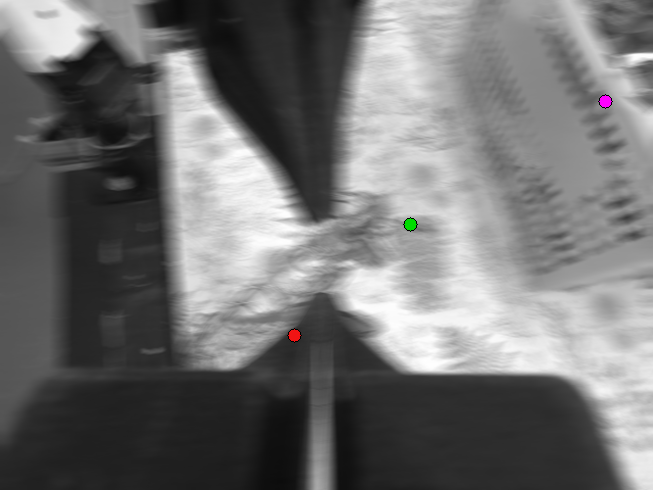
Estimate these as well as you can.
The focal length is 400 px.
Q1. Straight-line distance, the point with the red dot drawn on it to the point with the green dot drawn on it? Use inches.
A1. 17.2 in

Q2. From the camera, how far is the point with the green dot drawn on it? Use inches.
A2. 20.4 in

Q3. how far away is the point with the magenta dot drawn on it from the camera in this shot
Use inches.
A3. 12.8 in

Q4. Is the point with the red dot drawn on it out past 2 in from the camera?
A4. yes

